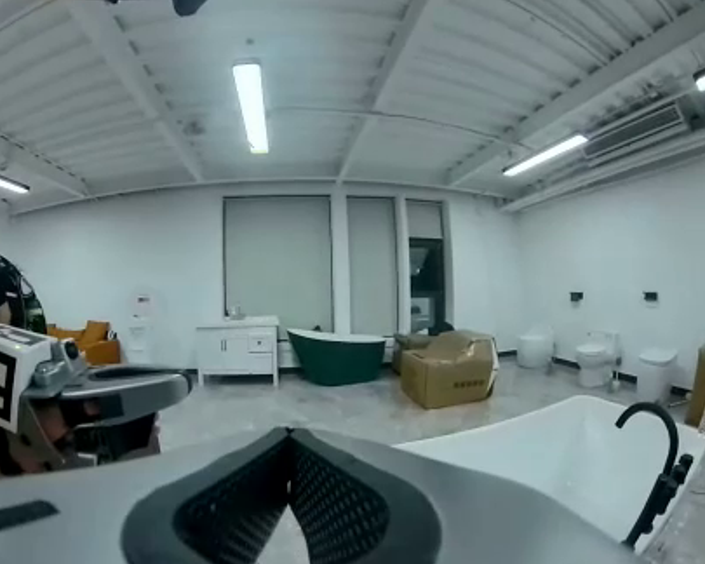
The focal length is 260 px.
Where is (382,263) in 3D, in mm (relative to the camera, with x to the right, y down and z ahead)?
(442, -273, 3988)

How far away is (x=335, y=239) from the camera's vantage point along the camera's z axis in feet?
12.185

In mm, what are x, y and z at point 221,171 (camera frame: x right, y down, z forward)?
(-1680, -1526, 3123)

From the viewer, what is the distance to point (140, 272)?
2956 mm

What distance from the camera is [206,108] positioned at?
1.979 meters

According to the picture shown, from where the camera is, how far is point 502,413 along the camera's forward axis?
2.223 metres

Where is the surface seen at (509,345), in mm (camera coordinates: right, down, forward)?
(2744, 1036, 4345)

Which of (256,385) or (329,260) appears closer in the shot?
(256,385)

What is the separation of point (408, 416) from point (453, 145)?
10.216ft

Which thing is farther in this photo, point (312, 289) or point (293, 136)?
point (312, 289)

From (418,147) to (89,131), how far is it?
3.710 metres

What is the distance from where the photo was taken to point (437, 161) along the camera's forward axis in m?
3.544

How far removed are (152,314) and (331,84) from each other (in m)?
3.425

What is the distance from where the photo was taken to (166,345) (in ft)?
9.853

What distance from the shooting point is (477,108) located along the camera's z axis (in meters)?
2.394

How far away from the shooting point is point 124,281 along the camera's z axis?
2877mm

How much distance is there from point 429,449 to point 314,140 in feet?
10.121

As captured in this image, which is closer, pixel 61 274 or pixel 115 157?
pixel 115 157

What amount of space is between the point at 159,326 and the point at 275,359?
180.0cm

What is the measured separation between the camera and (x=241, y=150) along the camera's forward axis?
2.827 meters

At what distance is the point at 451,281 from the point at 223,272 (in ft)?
11.212
